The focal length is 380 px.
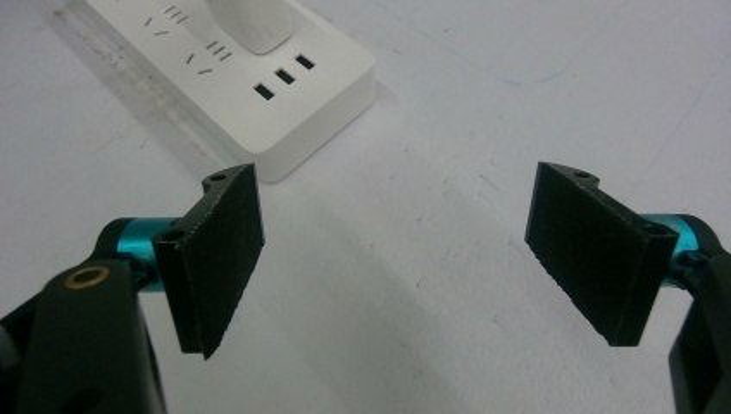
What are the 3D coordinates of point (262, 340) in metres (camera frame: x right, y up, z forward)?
(-0.046, -0.060, 0.167)

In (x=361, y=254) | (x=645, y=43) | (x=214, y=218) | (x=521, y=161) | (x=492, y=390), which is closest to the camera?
(x=214, y=218)

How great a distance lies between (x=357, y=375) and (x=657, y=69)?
0.255 meters

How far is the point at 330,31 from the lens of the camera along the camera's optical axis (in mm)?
208

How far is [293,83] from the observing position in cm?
19.2

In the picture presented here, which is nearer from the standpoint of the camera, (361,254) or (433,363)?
(433,363)

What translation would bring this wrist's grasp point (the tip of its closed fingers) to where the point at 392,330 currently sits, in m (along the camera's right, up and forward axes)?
(0.003, -0.049, 0.056)

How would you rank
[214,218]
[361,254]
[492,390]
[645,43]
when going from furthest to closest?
[645,43], [361,254], [492,390], [214,218]

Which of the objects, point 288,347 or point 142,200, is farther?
point 142,200

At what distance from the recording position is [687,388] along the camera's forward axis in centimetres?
6.4

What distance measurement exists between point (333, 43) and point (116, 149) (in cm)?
13.6

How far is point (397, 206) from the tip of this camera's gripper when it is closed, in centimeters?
8.3

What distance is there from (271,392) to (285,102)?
134 millimetres

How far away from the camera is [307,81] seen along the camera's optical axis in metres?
0.193

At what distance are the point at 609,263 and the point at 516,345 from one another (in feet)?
0.325

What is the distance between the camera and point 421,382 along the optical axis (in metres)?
0.159

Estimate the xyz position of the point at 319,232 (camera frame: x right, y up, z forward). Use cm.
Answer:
(-2.3, -1.3, 18.9)

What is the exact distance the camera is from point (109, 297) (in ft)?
0.204

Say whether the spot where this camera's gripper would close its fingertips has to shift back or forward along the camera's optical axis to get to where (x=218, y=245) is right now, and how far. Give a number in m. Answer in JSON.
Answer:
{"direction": "back", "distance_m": 0.028}

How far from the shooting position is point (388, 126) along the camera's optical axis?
0.216 m

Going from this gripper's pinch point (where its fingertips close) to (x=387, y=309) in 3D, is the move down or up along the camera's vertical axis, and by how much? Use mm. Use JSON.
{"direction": "down", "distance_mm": 41}

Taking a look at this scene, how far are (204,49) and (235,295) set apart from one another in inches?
6.49

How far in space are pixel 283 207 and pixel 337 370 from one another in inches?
3.27

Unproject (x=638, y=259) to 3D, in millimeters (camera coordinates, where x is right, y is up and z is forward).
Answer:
(54, -10, 73)

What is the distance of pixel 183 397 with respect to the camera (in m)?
0.158

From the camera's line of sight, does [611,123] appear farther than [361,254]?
Yes

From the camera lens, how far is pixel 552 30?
24.9cm
